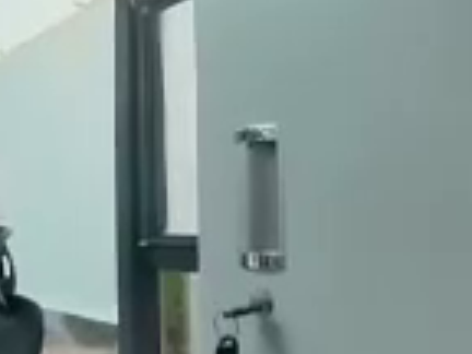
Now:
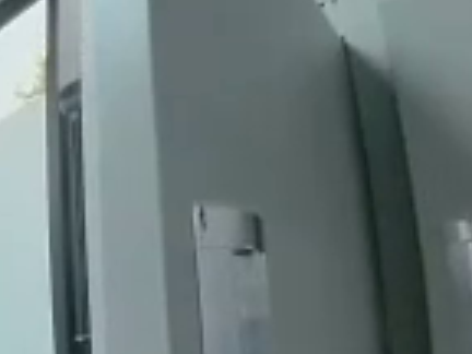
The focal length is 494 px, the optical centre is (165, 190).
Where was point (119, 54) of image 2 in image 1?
moved
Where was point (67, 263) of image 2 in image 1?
[133, 165]
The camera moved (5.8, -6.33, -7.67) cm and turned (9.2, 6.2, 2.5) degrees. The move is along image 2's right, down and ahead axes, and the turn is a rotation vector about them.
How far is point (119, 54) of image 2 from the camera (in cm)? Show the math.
In image 1: it moved, so can't triangulate
Depth by eye ≈ 12.6 cm
